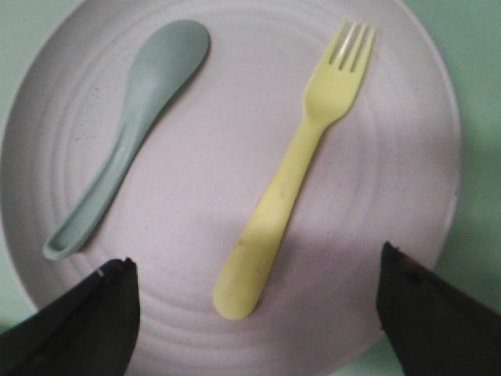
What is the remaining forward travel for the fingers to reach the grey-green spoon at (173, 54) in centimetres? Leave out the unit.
12.7

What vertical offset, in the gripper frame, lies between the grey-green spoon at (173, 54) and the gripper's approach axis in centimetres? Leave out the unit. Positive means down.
-6.0

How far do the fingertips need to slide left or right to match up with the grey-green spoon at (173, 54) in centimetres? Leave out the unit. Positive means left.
4.5

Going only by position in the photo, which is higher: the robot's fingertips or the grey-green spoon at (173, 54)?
the grey-green spoon at (173, 54)

